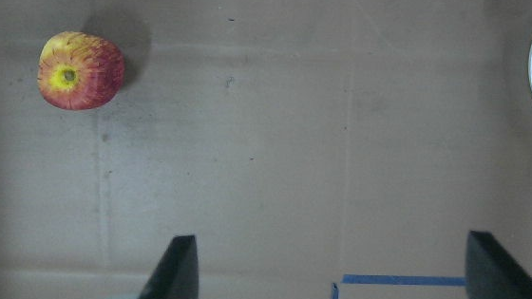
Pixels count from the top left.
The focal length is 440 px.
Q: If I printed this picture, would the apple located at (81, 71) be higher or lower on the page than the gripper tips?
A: Higher
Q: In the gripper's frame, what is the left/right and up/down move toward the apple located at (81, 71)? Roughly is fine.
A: 195 millimetres left; 48 millimetres up
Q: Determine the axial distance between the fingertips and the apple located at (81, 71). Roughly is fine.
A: Approx. 215 millimetres
